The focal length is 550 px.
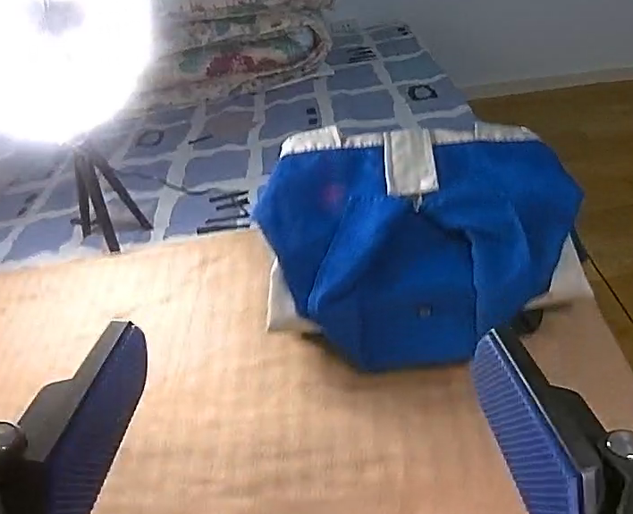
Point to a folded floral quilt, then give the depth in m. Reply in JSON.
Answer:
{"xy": [243, 21], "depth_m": 1.108}

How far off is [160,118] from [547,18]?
125.6 centimetres

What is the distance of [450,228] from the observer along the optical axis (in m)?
0.497

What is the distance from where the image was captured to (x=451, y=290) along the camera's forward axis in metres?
0.474

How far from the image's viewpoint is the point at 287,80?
1223 mm

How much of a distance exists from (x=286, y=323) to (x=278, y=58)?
84.0 cm

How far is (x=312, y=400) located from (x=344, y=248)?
0.145 m

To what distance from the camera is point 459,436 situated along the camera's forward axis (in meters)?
0.440

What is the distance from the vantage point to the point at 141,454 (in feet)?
1.527

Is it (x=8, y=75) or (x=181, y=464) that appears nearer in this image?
(x=181, y=464)

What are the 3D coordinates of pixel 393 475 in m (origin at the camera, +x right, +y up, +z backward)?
(0.062, -0.179, -0.421)

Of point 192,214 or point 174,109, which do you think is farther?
point 174,109

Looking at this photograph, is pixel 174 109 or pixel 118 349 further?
pixel 174 109

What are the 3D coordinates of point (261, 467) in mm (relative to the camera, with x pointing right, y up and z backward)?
(-45, -181, -445)

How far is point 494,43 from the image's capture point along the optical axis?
159.1 centimetres

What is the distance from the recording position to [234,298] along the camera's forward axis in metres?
0.633

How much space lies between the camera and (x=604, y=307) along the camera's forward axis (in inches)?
35.76

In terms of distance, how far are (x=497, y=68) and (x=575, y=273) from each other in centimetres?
136.5
